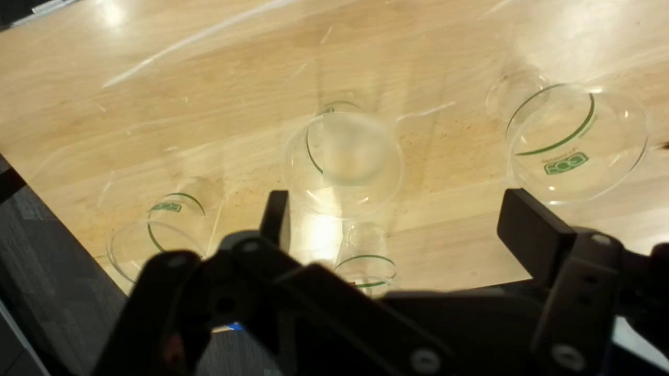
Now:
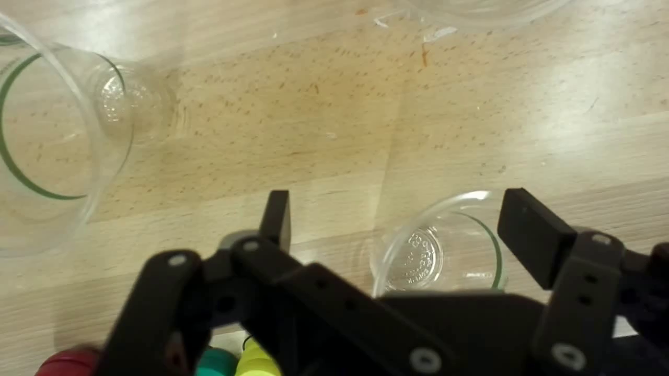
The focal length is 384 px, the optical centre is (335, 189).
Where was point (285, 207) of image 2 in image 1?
on the gripper
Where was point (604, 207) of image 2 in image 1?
[471, 227]
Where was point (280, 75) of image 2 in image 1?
[277, 177]
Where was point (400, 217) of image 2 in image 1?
[355, 238]
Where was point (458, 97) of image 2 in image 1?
[378, 181]
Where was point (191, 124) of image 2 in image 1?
[233, 202]
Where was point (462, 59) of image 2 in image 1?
[377, 163]
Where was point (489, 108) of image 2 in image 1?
[396, 185]
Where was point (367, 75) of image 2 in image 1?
[325, 174]
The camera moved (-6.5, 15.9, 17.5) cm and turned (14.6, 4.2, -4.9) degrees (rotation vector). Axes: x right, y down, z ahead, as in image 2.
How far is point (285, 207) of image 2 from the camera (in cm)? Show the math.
Match in image 1: it moves with the camera, so can't triangulate
Depth ~ 14.2 cm
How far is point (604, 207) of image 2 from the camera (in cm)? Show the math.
Match in image 1: (471, 227)
Lens distortion: small
With the camera's turn undone = (471, 227) rotated by (-14.6, -4.2, 4.9) degrees = (439, 340)
Shift in x = 439 - 604 = -165 px
Pixels from centre = 439 - 335 = 104 px
Depth = (focal length * move right - pixels from centre * move ahead) / shift = (384 * (-6.5) - 104 * 17.5) / (-165) = (-2496 - 1820) / (-165) = -4316 / (-165) = 26.2 cm
